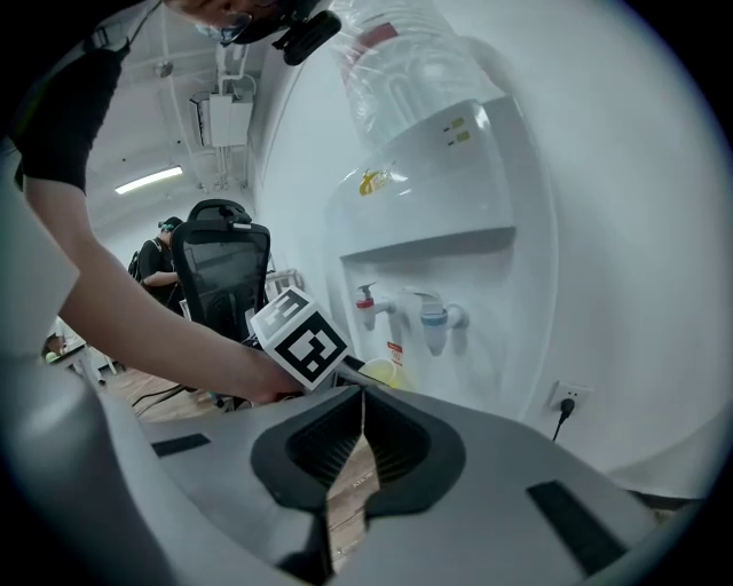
How far into the scene is pixel (x=485, y=357), counting from the camera, in centimeters? Reply in plain English.
Pixel (x=485, y=357) sits 14.8 centimeters from the camera.
How far away does the yellow cup at (x=383, y=371) sit from the point where this was shot, in centimeters? Reply in plain English.
Looking through the camera, the yellow cup at (x=383, y=371) is about 28.3 centimeters away.
Pixel (x=241, y=185) — depth, in centimeters? Reply in plain English.
Judging by eye, pixel (x=241, y=185) is 267.2 centimeters from the camera.
What is the depth separation between pixel (x=439, y=347) and the black chair at (x=225, y=270), the farther of the two, in centimeters? Reply in plain English.
From the viewpoint, the black chair at (x=225, y=270) is farther than pixel (x=439, y=347) by approximately 40.3 centimeters.
How far away does pixel (x=386, y=187) sit from the point where this was shot, in centimeters? Reply in plain English.
The camera's distance to pixel (x=386, y=187) comes out to 15.6 centimeters.
